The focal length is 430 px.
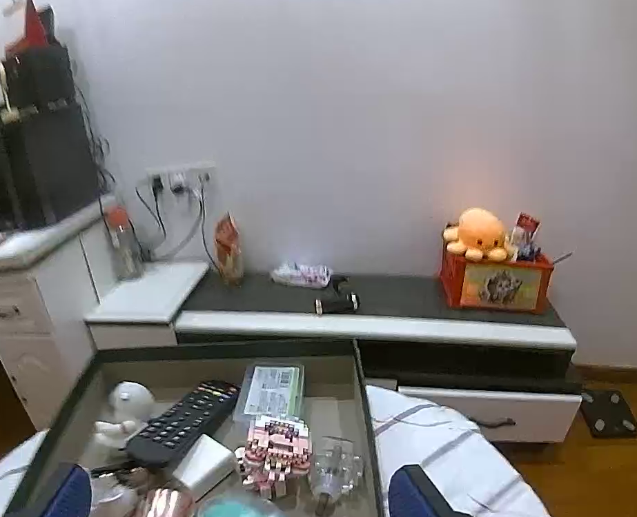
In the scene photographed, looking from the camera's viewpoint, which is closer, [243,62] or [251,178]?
[243,62]

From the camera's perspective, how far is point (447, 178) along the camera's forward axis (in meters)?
1.32

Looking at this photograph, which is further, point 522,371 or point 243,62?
point 243,62

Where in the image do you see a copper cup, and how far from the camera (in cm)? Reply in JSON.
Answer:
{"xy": [163, 516], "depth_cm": 23.8}

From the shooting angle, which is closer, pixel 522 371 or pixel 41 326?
pixel 41 326

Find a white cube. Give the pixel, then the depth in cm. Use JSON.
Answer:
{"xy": [206, 464], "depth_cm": 30.5}

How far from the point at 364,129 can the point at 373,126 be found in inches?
1.27

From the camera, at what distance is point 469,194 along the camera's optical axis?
132.8cm

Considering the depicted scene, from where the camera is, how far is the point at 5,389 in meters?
1.45

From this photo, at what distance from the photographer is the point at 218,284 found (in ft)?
4.57

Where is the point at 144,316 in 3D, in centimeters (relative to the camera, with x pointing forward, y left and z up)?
(115.8, 50.4, -16.0)

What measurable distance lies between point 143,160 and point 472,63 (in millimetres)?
1125

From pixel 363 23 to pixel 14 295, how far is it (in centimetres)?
128.9

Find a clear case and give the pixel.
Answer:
[271,392]

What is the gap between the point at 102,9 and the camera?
1152 millimetres

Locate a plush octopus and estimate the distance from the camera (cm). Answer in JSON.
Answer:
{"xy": [481, 231], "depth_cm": 115.6}

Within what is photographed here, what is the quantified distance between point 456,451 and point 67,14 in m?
1.66

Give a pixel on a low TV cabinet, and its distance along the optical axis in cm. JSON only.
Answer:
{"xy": [377, 306], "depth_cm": 123.7}

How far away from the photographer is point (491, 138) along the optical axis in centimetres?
125.6

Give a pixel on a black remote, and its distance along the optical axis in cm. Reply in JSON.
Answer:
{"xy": [181, 421], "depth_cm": 33.9}

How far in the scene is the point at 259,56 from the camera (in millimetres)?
1219

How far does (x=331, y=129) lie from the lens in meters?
1.30

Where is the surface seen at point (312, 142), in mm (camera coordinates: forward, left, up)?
(1316, 9, 369)
